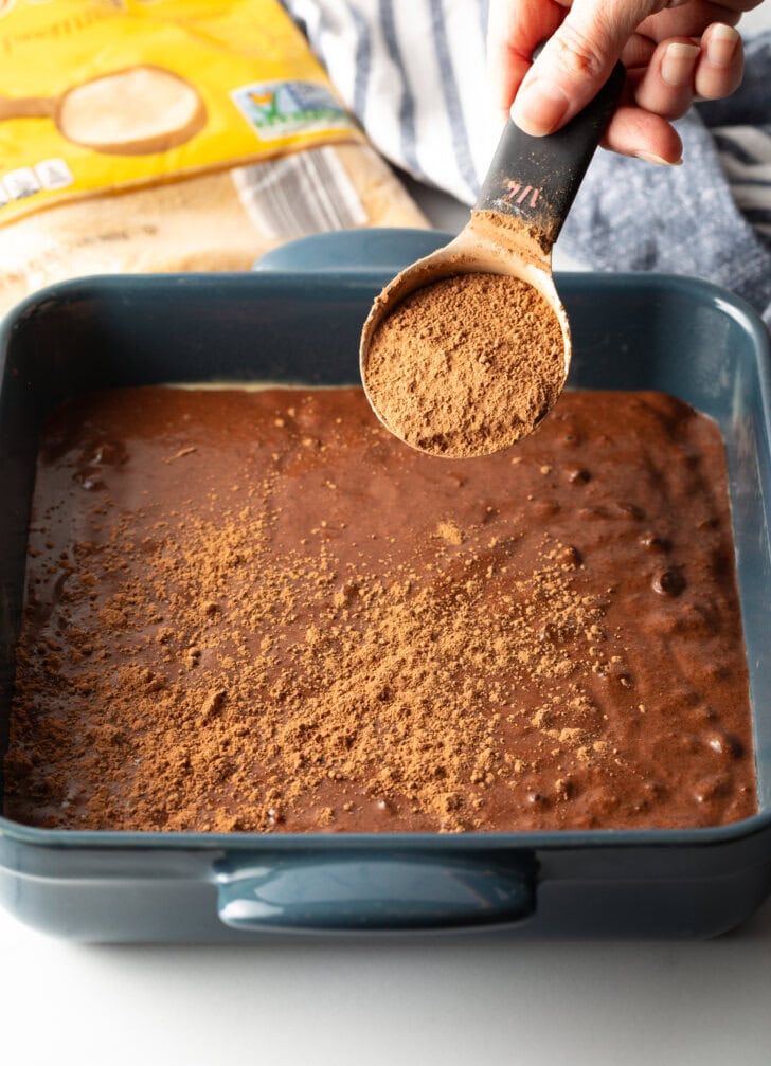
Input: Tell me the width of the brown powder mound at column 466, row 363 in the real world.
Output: ~2.1 in
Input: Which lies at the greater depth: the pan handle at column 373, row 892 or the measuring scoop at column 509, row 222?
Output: The measuring scoop
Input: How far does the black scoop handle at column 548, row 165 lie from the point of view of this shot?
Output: ~24.9 in
